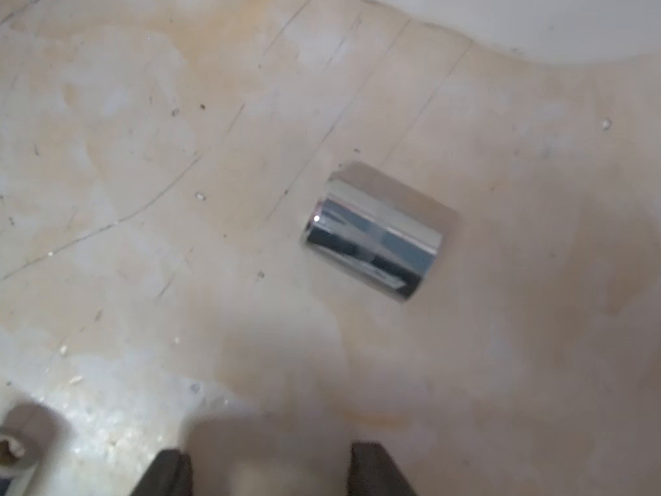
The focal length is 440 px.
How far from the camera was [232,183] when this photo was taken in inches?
4.11

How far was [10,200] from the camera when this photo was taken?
0.324 feet

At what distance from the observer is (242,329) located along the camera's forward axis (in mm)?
103

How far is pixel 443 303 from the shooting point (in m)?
0.108

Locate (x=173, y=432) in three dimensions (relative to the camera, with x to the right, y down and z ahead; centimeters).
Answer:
(-3.7, 4.0, 10.0)

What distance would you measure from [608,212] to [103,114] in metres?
0.122

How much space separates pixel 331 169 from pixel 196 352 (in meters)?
0.052

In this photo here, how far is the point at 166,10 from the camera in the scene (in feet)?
0.344

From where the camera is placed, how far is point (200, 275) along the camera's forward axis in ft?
0.337

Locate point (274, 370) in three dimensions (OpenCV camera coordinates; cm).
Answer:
(-1.4, 2.7, 10.3)

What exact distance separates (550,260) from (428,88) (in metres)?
0.047

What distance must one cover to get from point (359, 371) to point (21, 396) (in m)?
0.081

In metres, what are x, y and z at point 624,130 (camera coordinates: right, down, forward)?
(0.067, -0.026, 0.114)

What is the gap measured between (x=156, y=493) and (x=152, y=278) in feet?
0.142

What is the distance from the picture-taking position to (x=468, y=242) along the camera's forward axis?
0.109 metres

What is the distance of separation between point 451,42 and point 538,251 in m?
0.051

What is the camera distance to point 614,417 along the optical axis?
4.35 inches

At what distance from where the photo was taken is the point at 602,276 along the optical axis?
112 mm
